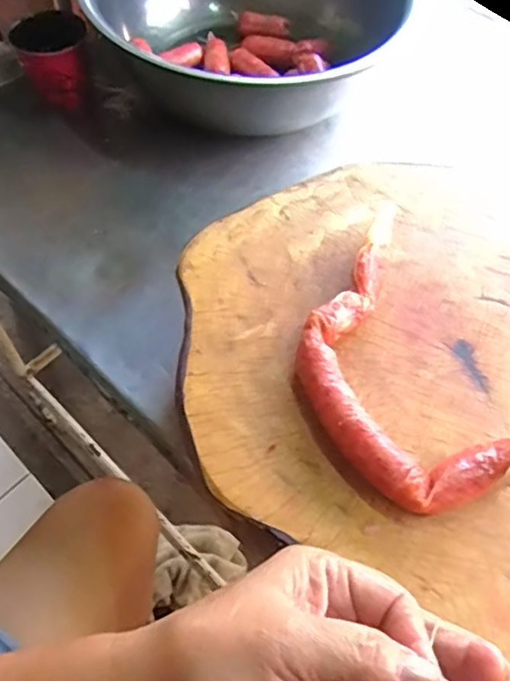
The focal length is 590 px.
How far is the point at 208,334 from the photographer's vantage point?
1.402 ft

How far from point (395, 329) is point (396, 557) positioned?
0.159m

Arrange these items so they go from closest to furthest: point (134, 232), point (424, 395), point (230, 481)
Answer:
point (230, 481), point (424, 395), point (134, 232)

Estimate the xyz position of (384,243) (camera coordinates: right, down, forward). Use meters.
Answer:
(0.101, -0.076, 0.463)

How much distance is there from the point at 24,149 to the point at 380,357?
478mm

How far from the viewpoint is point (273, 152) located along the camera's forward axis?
0.669m

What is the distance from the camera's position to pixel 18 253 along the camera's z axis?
22.79 inches

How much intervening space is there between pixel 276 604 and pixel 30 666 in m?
0.112

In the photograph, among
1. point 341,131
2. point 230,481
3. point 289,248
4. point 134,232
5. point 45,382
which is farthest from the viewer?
point 45,382

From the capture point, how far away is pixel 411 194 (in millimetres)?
513

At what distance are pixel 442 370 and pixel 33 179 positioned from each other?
0.472 metres

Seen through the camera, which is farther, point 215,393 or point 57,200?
point 57,200

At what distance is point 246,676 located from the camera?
0.221 metres

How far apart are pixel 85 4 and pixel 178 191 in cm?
21.3

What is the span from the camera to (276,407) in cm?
40.1

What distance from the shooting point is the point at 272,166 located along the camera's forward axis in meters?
0.658

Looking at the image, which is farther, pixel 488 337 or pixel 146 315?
pixel 146 315

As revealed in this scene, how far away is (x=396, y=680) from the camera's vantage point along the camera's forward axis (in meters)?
0.226

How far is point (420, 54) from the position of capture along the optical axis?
70.5 cm

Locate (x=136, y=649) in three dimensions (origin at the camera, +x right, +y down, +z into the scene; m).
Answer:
(-0.047, 0.122, 0.238)

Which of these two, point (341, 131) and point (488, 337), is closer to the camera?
point (488, 337)

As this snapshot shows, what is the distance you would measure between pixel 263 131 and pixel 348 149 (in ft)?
0.372

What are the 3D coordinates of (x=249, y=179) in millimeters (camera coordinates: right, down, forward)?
(-6, -177, 642)
